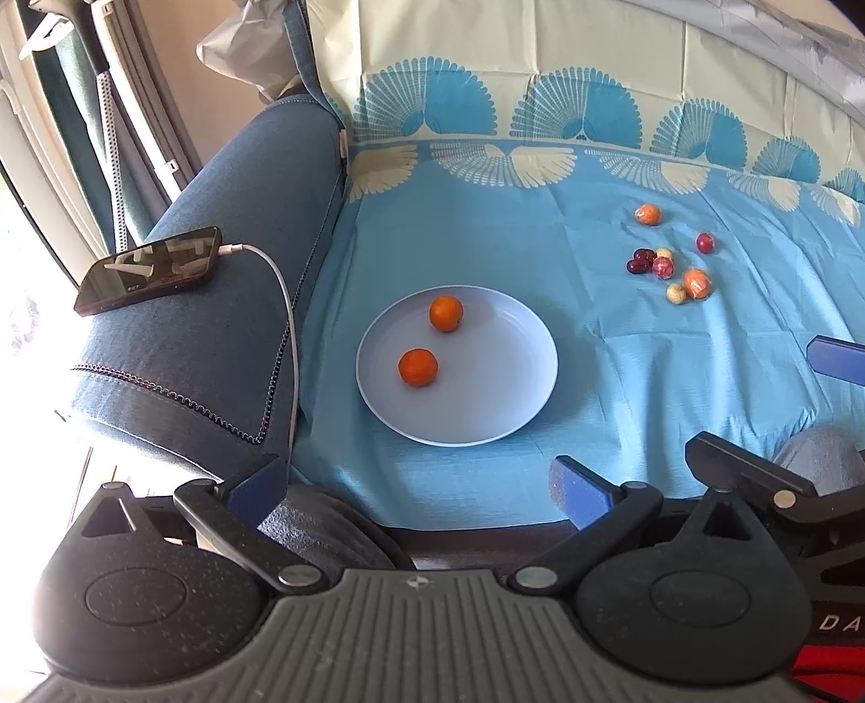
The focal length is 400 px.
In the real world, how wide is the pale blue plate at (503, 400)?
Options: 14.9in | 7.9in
7.9in

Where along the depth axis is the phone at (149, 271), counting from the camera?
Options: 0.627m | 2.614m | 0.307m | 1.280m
0.307m

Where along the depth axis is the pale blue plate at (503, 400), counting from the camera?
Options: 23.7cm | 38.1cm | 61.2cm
38.1cm

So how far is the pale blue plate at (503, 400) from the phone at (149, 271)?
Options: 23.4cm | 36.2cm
36.2cm

